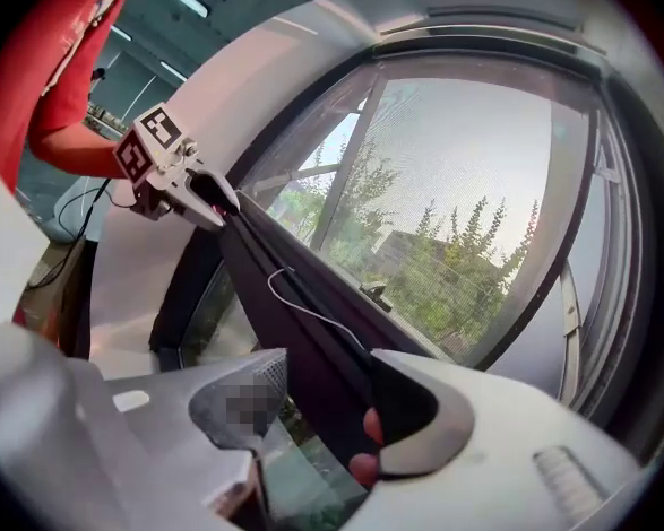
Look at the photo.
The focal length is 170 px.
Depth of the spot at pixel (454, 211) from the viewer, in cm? 37.1 cm
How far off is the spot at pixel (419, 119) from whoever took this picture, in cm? 39.9 cm
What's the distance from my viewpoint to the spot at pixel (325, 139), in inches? 19.7 in
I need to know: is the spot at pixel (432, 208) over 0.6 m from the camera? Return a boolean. False
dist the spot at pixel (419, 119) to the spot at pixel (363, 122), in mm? 199 mm
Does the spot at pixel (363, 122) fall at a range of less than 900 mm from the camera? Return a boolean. True
